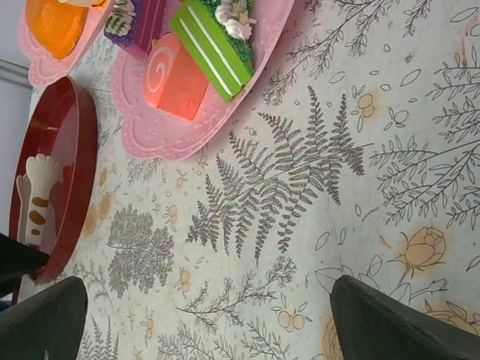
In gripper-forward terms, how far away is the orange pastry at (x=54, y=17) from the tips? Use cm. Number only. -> 21.3
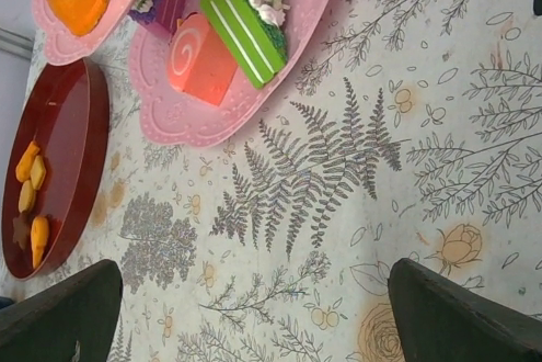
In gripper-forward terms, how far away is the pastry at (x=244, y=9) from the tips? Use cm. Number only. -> 20.7
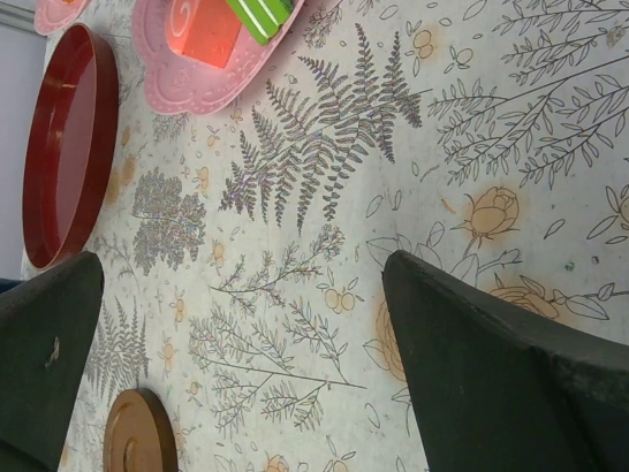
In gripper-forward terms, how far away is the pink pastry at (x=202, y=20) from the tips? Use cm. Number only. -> 21.1
